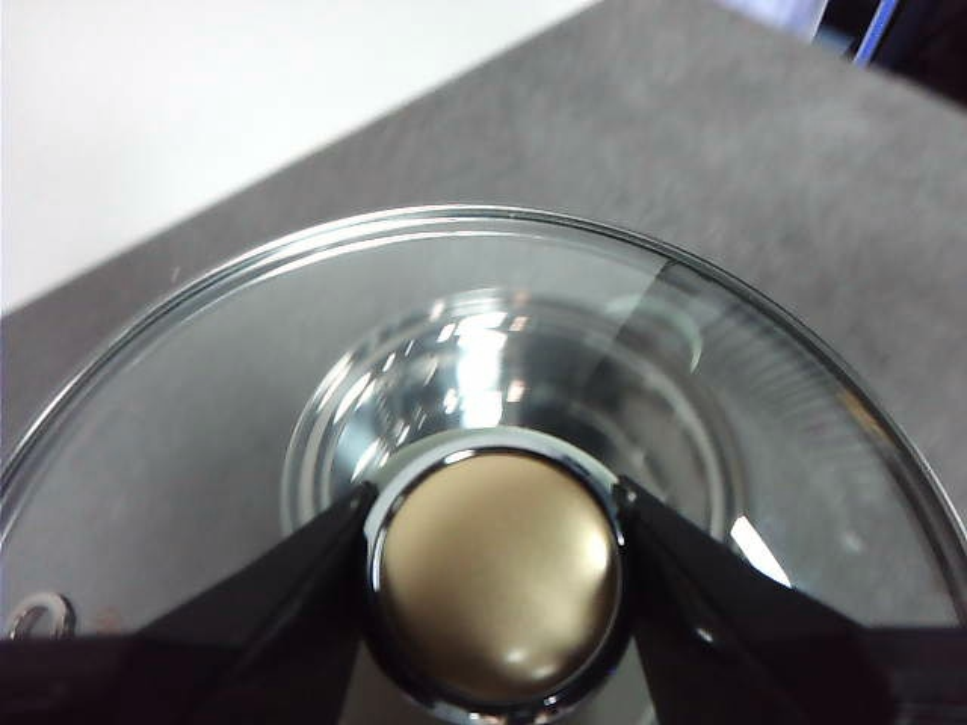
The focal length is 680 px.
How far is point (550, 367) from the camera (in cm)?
20.2
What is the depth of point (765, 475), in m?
0.20
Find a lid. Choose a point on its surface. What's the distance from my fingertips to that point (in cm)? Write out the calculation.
Where the fingertips would meet: pixel (494, 502), depth ≈ 13.3 cm
Lid: pixel (629, 363), depth ≈ 20.1 cm
Ahead = object depth - fingertip depth = 20.1 - 13.3 = 6.8 cm
Right of the fingertips ≈ 4.0 cm
Down from the fingertips ≈ -2.7 cm
Distance = sqrt(ahead^2 + right^2 + down^2) = sqrt(6.8^2 + 4.0^2 + (-2.7)^2) = 8.3 cm
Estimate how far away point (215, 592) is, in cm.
8.9
